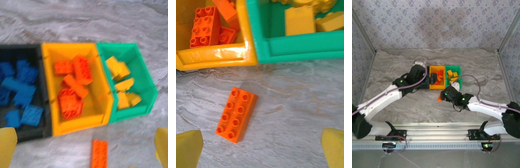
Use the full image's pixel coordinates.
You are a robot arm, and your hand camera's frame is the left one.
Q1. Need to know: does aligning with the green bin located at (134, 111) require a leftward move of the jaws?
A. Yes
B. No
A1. B

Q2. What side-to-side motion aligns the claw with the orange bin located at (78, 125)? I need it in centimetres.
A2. 1.3 centimetres left.

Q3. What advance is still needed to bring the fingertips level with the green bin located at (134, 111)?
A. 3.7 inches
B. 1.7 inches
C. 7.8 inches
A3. C

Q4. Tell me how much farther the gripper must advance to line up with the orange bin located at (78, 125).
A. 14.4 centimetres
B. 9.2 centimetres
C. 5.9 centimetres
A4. A

